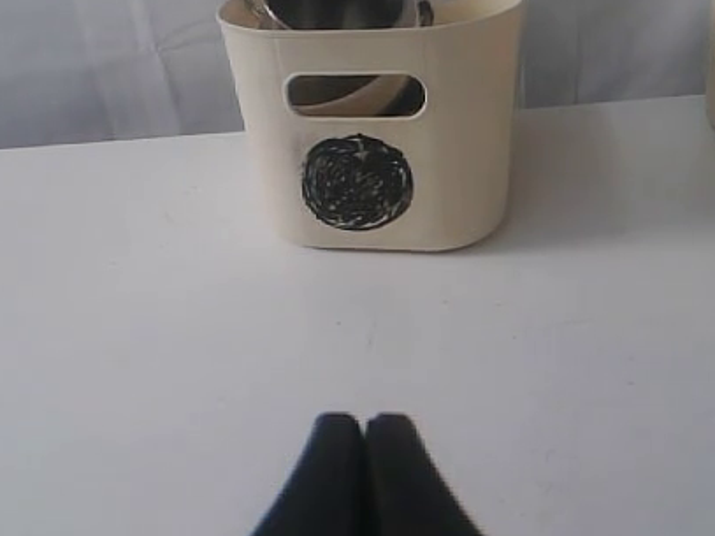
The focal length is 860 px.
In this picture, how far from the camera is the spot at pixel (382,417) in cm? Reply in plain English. The camera's distance to the spot at pixel (382,417) comes out to 39.5 cm.
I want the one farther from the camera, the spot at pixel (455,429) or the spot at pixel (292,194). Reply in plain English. Of the pair the spot at pixel (455,429) and the spot at pixel (292,194), the one farther out is the spot at pixel (292,194).
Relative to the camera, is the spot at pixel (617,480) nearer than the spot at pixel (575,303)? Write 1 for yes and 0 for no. 1
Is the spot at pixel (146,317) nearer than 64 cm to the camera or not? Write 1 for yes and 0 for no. 1
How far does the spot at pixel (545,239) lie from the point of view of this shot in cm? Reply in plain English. From where the picture was taken, the spot at pixel (545,239) is about 53.0 cm away.
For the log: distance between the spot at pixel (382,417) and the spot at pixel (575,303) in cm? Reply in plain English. As the crow flies, the spot at pixel (382,417) to the spot at pixel (575,303) is 13.9 cm.
